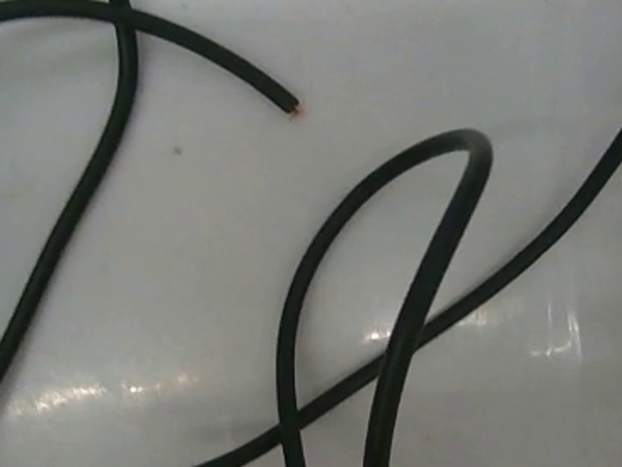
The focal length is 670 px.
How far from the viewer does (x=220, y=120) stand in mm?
119

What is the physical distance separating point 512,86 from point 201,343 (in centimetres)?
7.1

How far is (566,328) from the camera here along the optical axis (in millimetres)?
118

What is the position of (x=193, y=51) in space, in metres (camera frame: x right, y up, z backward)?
(-0.020, 0.030, -0.118)

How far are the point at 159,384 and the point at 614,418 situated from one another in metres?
0.082

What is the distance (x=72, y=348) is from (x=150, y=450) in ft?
0.073

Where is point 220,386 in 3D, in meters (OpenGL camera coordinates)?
(-0.016, -0.027, -0.118)

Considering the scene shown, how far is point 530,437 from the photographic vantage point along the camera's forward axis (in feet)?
0.387

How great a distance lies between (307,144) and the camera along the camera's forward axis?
0.119 metres

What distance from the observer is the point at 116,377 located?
0.385ft

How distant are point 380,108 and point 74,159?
53 millimetres

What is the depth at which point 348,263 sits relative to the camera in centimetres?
11.9

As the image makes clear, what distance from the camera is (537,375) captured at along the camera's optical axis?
0.388 feet

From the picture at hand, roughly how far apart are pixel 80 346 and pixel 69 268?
0.54 inches

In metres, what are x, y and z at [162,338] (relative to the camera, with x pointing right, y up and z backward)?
(-0.026, -0.018, -0.118)

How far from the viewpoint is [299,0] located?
0.393ft

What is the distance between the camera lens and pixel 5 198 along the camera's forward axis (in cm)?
11.8
